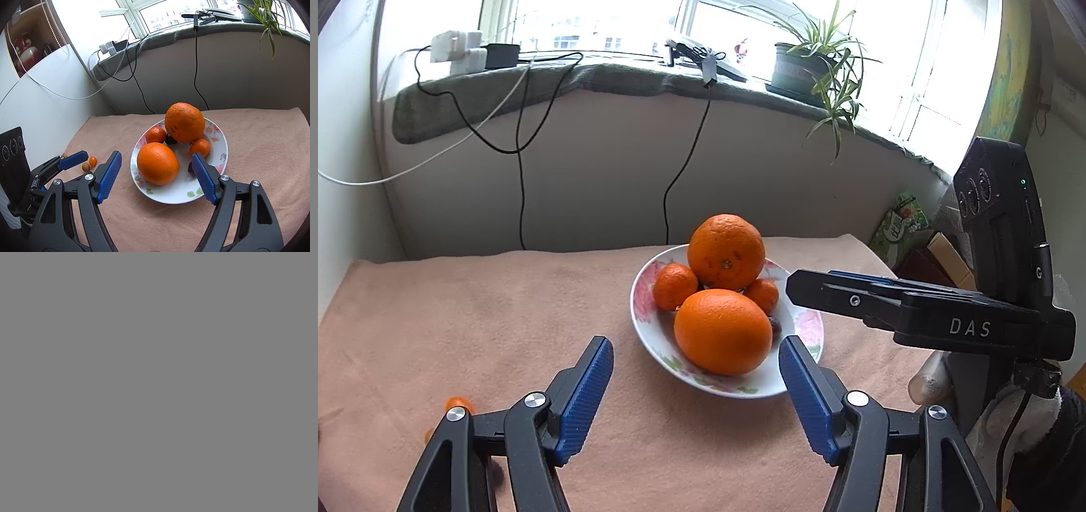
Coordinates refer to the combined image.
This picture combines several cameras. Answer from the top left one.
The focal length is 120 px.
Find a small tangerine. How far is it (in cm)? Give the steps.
Location: (155, 135)
Edge pixels: (145, 135), (166, 135)
Span in pixels = 166 − 145 = 21 px
Physical span ≈ 4.1 cm
Depth = focal length × physical span / span in pixels = 120 × 4.1 / 21 = 23.4 cm
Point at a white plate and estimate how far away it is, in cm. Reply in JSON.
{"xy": [221, 148], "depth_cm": 17.0}
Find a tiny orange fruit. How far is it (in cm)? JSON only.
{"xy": [93, 161], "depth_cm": 29.3}
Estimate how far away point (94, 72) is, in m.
0.489
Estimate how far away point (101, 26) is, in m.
0.518
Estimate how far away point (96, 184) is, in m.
0.066
